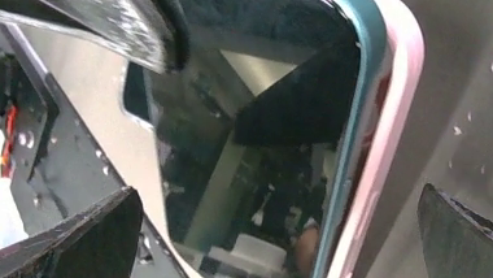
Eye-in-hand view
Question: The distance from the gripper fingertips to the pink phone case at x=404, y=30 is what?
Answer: roughly 68 millimeters

